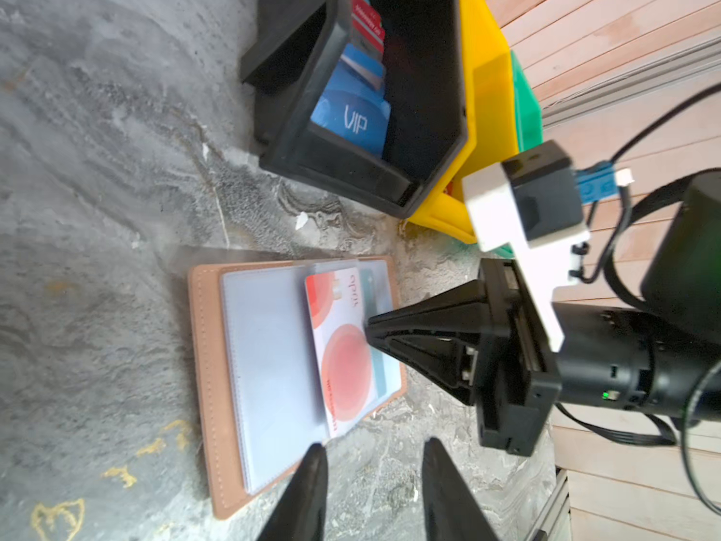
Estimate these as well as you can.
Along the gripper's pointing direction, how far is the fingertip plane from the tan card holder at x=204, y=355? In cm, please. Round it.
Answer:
6 centimeters
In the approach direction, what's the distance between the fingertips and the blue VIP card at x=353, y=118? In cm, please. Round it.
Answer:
18 centimeters
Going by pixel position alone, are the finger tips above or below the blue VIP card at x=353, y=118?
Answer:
Below
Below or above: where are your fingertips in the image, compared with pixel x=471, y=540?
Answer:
Above
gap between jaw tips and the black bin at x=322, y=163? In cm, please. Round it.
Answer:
13 centimeters
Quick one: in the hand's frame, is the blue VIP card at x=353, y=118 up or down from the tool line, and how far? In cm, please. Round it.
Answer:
8 centimeters up
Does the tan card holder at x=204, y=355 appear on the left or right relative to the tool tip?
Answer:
Left
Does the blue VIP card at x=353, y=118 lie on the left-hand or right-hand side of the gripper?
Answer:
Left
